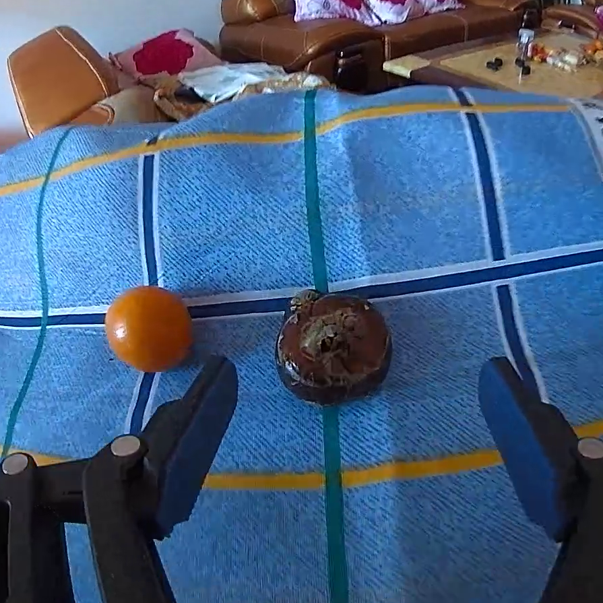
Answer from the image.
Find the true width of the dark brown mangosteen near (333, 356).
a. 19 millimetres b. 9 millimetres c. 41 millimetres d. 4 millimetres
c.

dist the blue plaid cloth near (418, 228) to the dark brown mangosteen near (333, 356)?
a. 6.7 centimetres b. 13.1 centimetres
a.

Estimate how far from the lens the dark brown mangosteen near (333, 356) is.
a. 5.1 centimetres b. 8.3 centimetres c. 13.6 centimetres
c.

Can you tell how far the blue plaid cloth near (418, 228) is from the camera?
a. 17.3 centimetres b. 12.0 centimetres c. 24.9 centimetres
a.

